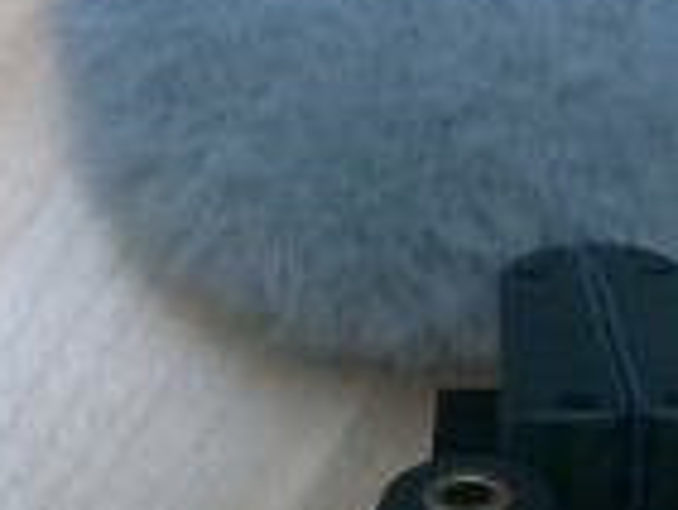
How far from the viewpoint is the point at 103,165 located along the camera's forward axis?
0.434ft

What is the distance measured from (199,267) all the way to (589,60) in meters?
0.05

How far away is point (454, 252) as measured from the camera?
109 mm

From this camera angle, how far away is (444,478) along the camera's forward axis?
7.5 centimetres

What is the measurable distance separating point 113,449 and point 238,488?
0.01m

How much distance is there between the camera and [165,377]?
0.12 m

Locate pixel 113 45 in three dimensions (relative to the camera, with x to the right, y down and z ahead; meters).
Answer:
(-0.026, -0.025, 0.135)

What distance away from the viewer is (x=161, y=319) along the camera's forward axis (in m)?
0.12

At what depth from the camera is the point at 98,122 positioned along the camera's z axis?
13.4 cm

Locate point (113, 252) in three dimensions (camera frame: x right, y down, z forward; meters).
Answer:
(-0.026, 0.000, 0.128)

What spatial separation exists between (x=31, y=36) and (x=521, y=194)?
68 millimetres

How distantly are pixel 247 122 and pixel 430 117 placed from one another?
0.063 ft

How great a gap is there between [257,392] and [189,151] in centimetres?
2.8

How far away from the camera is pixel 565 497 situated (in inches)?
3.02

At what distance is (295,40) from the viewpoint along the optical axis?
0.12 metres

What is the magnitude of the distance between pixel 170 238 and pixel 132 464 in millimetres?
27

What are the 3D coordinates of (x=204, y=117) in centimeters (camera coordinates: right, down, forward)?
(-1.4, -1.5, 11.9)

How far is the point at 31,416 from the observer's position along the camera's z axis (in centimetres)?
12.0
